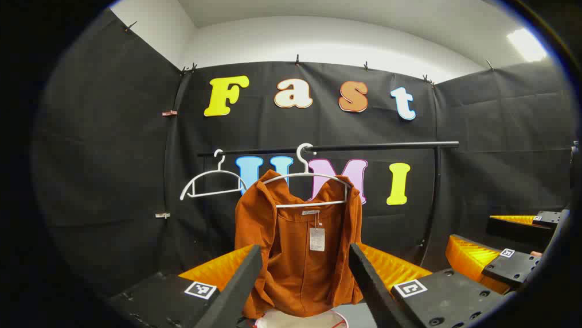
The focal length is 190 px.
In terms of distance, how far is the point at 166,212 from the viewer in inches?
37.33

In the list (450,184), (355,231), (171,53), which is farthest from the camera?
(171,53)

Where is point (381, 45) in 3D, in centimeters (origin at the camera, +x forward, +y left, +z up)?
(113.0, -76.0, 117.8)

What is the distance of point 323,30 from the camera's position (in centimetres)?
120.4

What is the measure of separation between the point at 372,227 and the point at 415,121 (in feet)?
2.726

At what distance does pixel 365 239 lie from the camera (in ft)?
3.209

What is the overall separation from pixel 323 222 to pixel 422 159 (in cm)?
90.8

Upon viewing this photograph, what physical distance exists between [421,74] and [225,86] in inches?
58.98

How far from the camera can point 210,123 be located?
107.1 cm

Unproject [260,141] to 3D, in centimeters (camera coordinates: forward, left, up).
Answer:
(106.3, 18.4, 14.9)

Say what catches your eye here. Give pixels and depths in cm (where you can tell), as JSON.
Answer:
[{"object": "orange shirt", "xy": [299, 251], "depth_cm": 55.4}, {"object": "white hanger", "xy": [313, 182]}, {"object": "black cloth wall", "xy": [109, 154]}]

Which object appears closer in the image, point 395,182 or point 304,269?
point 304,269

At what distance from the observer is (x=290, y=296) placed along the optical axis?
1.734ft

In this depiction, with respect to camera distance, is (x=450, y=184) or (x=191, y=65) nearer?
(x=450, y=184)

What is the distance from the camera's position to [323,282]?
55.7 cm

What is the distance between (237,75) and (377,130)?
1019 mm

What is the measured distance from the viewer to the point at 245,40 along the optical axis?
3.940 ft

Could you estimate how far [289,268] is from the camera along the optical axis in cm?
54.5
